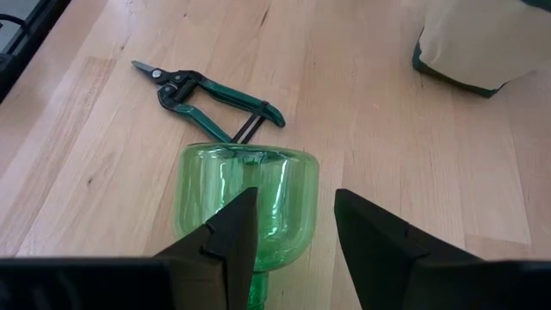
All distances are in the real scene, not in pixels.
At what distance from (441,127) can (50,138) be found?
34.0 centimetres

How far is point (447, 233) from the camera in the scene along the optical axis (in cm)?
20.4

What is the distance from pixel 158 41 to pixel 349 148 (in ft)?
0.716

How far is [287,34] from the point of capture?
28.5cm

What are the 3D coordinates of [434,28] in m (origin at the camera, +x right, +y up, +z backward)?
(0.130, 0.103, -0.226)

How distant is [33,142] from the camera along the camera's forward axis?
24.2cm

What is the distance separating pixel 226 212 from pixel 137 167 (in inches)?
6.95

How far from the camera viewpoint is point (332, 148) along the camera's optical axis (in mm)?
234

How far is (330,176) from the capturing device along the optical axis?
0.735ft

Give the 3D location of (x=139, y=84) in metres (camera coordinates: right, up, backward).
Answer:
(-0.129, 0.067, -0.264)

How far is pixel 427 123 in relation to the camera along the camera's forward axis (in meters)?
0.241

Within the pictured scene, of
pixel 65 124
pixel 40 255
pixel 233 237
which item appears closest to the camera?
pixel 233 237

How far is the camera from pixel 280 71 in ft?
0.874

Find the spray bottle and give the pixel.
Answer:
(286,205)

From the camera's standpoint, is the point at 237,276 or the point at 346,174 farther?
the point at 346,174

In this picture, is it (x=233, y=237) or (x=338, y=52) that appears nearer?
(x=233, y=237)

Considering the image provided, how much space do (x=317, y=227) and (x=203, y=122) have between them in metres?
0.126

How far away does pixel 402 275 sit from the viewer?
6.2cm
